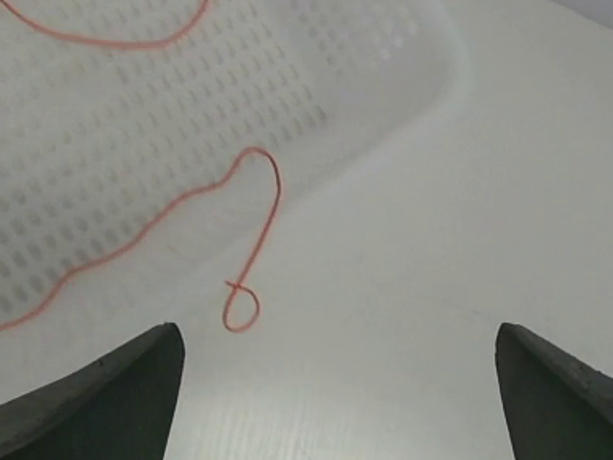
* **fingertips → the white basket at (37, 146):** 28.1 centimeters
